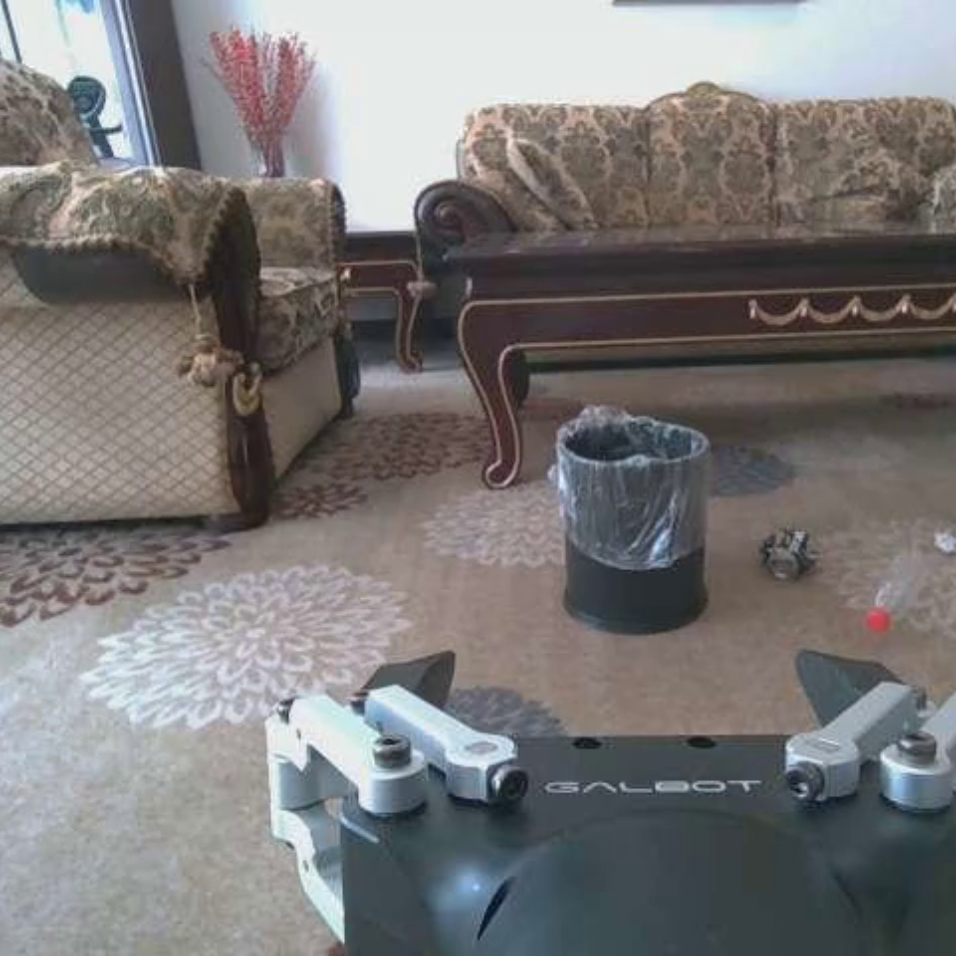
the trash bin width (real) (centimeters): 21
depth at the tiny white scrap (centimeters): 138
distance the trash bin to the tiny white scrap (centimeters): 65
